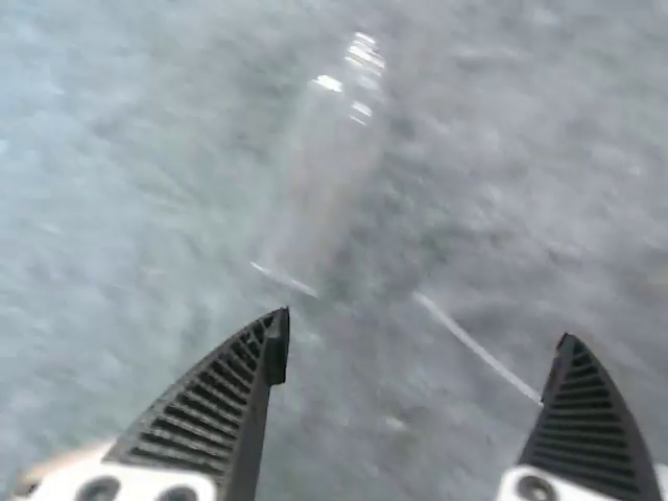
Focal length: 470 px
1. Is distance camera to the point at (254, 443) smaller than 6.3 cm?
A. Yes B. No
B
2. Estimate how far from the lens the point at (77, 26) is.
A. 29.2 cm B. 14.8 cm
A
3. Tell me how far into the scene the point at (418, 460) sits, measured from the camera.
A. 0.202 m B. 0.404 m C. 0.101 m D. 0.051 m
A
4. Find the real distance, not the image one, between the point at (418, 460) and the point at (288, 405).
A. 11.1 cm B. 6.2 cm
B
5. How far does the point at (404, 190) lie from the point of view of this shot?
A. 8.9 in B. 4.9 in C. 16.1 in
A
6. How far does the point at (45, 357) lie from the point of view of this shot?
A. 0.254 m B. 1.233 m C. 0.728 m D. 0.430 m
A
